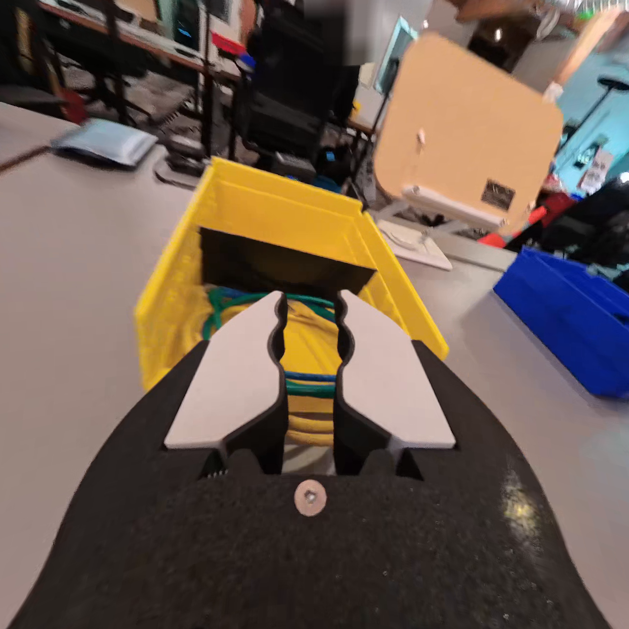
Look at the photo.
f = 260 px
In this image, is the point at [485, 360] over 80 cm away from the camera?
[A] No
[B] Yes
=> A
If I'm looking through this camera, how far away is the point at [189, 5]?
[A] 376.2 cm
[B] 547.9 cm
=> A
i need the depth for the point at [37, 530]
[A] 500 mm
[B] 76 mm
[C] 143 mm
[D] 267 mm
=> C
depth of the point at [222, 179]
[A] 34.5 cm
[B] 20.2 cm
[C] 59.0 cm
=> A
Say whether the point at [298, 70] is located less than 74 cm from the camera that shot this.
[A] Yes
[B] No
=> B
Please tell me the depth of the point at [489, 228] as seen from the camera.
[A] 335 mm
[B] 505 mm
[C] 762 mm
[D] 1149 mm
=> B
